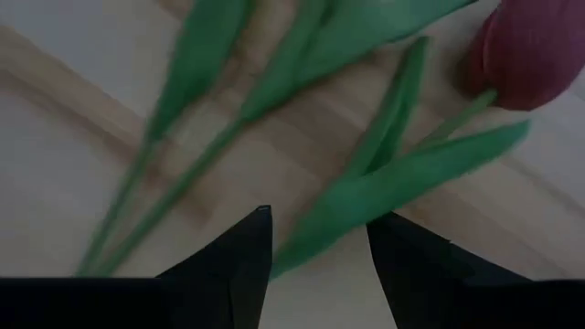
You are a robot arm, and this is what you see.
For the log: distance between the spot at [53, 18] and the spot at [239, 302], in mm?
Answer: 136 millimetres
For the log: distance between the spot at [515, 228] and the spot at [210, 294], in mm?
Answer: 121 millimetres
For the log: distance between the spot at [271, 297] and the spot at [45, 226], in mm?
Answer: 100 millimetres
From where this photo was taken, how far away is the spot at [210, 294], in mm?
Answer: 47 millimetres
